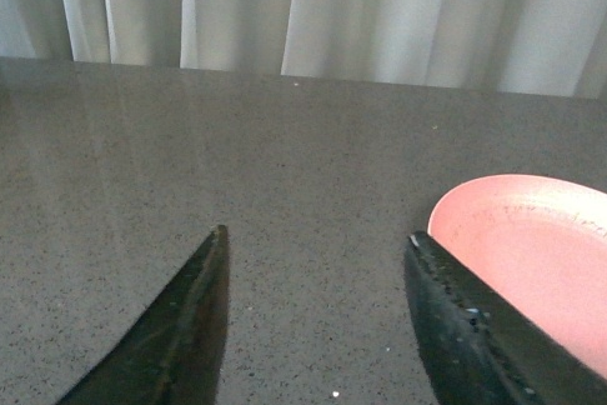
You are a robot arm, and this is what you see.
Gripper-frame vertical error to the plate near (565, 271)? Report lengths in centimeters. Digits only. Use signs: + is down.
23.1
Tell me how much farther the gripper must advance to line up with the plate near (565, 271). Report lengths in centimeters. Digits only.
22.4
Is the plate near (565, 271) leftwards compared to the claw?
Nope
